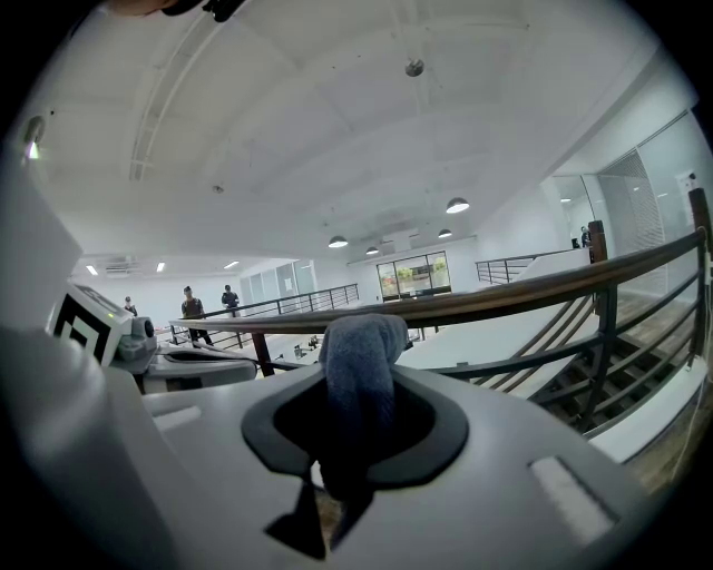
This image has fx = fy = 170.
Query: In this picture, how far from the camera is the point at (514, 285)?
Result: Close to 34.4 cm.
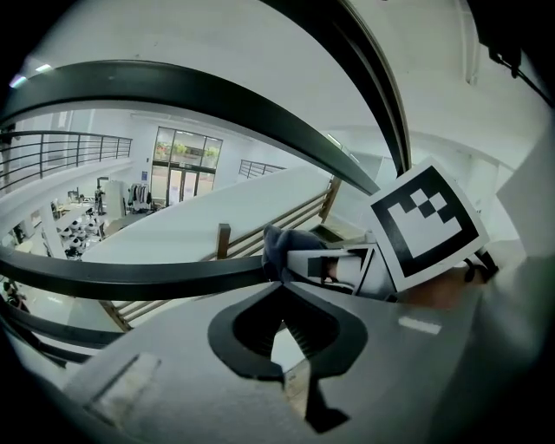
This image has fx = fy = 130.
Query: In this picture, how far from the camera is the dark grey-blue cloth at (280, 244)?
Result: Close to 17.9 cm.
